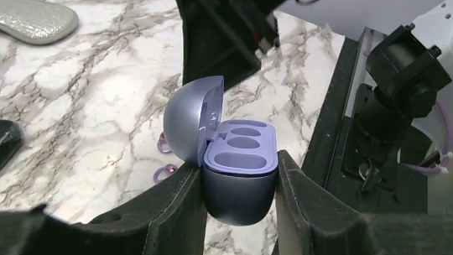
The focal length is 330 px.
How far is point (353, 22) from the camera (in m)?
0.692
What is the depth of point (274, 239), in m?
0.332
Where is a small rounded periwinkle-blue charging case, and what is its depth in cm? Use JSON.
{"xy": [234, 151], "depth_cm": 12.0}
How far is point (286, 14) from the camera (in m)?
0.672
